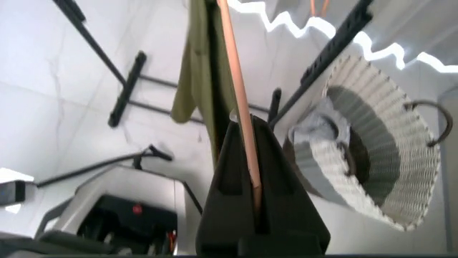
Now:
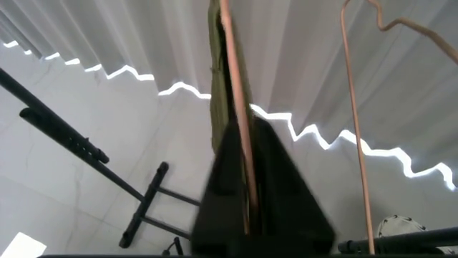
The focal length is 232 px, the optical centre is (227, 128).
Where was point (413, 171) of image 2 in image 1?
[372, 51]
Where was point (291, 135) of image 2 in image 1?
[265, 25]
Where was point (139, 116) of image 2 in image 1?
[109, 9]
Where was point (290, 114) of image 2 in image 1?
[263, 2]
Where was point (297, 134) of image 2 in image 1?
[270, 21]
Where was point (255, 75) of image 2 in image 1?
out of view
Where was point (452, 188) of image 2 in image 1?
[401, 67]
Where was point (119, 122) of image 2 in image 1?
[88, 16]
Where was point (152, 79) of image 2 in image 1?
out of view
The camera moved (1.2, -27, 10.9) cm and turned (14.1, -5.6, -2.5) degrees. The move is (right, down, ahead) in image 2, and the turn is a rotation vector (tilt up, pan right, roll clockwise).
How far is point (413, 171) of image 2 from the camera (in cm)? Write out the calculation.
Same point in image 1: (372, 51)
Lens distortion: too large to triangulate
Estimated depth ~ 112.1 cm
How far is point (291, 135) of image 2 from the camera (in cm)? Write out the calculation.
Same point in image 1: (265, 25)
Lens distortion: small
Without the rotation = (265, 25) rotated by (-14.1, 5.6, 2.5) degrees = (288, 88)
Disparity in y = 88 - 135 = -47 px
Pixels from centre = 88 - 128 = -40 px
Depth = (focal length * move down - pixels from centre * move ahead) / disparity = (232 * (-27) - (-40) * 10.9) / (-47) = (-6264 - (-436)) / (-47) = -5828 / (-47) = 124.0 cm
